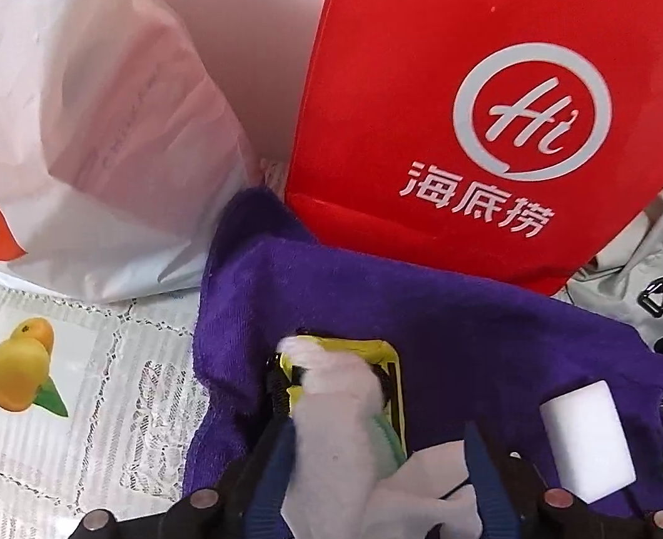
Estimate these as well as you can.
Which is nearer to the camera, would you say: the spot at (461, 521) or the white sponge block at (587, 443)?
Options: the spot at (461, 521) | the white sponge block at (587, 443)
the spot at (461, 521)
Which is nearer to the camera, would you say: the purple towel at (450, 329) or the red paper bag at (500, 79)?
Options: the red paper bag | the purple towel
the red paper bag
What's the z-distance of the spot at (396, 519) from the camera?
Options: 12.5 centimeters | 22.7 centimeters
12.5 centimeters
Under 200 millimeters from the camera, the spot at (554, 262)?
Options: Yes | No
No
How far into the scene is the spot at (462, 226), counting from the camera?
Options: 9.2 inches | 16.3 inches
9.2 inches
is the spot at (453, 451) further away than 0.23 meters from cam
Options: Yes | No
No
